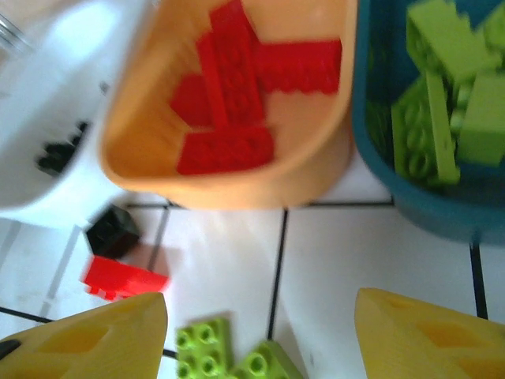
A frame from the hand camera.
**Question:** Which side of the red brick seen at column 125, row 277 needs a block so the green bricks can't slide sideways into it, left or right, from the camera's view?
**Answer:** Right

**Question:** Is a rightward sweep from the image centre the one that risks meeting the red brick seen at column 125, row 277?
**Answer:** No

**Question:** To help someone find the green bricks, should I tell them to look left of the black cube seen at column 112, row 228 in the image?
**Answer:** No

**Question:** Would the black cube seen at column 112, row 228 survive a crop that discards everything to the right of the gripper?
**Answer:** Yes

